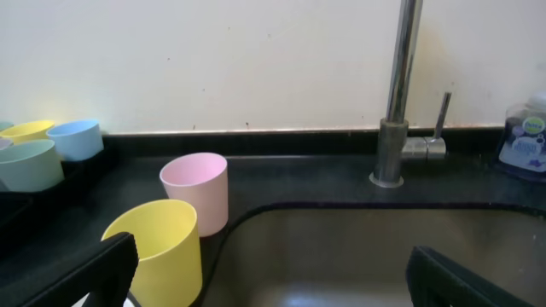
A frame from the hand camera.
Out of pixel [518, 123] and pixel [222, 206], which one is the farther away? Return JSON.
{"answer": "pixel [518, 123]"}
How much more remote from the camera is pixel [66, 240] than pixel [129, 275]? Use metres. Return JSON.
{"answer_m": 0.249}
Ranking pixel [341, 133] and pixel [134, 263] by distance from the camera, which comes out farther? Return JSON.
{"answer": "pixel [341, 133]"}
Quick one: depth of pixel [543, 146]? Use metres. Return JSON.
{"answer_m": 0.380}
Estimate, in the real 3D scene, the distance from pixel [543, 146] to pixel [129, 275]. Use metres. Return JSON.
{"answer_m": 0.510}
